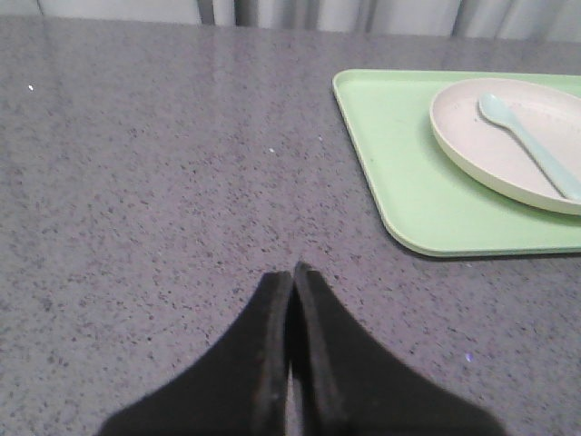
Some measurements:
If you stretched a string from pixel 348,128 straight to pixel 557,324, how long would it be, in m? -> Roughly 0.23 meters in a straight line.
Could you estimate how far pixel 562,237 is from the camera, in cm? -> The camera is 34 centimeters from pixel 562,237.
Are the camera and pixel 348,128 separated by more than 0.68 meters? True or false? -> False
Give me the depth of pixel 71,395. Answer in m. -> It's roughly 0.23 meters from the lens.
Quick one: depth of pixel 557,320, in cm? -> 29 centimeters, roughly.
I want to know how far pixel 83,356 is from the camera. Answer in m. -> It's roughly 0.24 meters from the lens.
